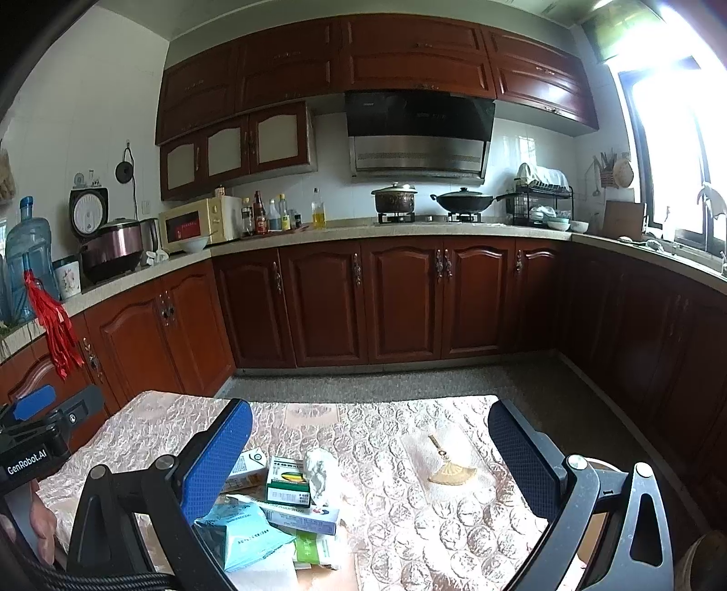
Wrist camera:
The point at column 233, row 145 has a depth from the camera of 52.6 inches.
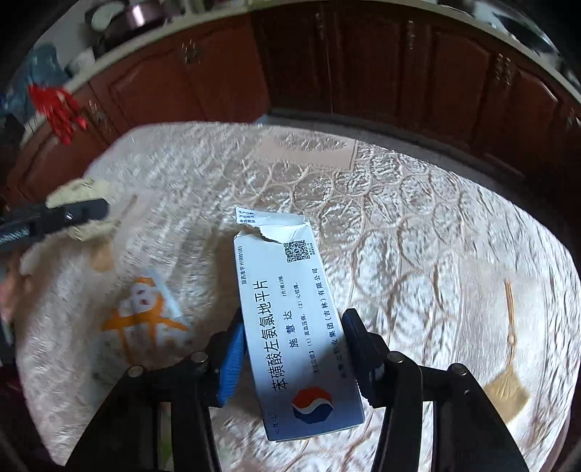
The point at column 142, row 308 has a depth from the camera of 5.3 inches.
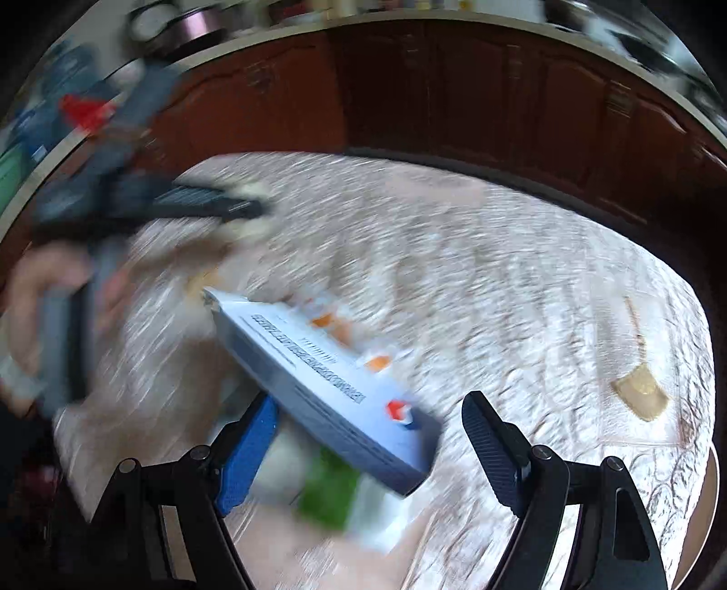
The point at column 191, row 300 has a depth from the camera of 8.7 inches.
